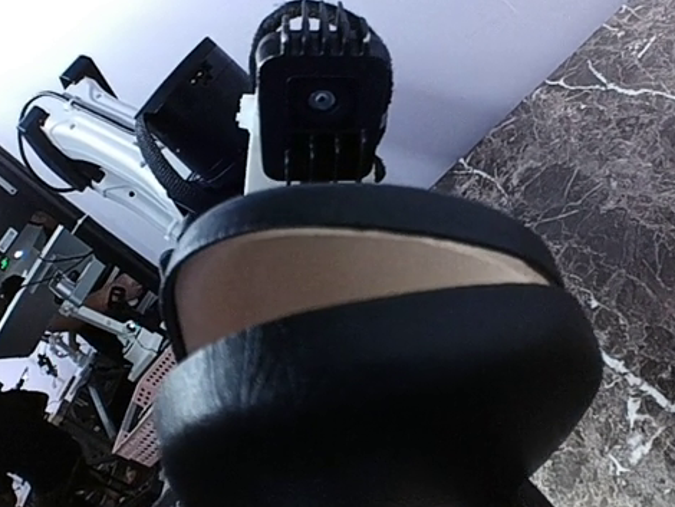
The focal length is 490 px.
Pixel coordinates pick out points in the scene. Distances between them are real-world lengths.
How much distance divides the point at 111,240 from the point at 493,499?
785 mm

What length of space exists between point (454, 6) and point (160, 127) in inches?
20.21

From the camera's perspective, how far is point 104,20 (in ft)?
1.915

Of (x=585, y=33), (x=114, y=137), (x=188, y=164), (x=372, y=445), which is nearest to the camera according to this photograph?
(x=372, y=445)

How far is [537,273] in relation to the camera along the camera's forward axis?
0.237 feet

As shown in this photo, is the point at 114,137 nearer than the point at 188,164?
No

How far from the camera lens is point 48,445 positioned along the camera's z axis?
2146 mm

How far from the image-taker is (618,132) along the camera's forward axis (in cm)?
41.0

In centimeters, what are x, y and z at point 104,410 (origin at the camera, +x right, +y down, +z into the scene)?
(-154.2, 102.9, 289.4)

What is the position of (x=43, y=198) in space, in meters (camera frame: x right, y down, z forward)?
(-0.490, -0.090, 0.720)

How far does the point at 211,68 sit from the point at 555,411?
211 millimetres

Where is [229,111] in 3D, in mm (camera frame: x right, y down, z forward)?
(-52, -67, 224)

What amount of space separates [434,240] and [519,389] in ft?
0.080

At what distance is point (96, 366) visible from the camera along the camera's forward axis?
291.4 cm

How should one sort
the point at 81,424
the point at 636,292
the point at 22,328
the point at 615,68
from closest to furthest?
the point at 636,292
the point at 615,68
the point at 22,328
the point at 81,424

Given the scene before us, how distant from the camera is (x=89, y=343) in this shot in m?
2.851

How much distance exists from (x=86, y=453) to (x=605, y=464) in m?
2.853

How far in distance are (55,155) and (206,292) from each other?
1.348 feet

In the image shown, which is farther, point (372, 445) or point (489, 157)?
point (489, 157)

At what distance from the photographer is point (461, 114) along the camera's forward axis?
2.136 ft

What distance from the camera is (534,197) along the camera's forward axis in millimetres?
465

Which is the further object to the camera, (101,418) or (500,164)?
(101,418)

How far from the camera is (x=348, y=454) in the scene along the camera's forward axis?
6.3cm
